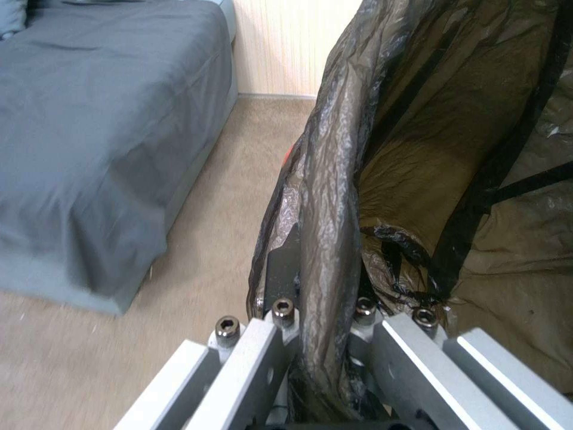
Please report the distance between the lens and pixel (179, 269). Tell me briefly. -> 70.5 cm or so.
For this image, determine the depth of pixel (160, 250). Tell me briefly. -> 56.3 cm or so.
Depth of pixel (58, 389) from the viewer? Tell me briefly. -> Close to 55.4 cm.
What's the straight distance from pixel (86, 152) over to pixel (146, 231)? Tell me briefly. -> Just about 13.7 cm.
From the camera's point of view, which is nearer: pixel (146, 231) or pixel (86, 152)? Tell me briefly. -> Going with pixel (86, 152).
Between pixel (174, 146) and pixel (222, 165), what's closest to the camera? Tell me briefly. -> Going with pixel (174, 146).
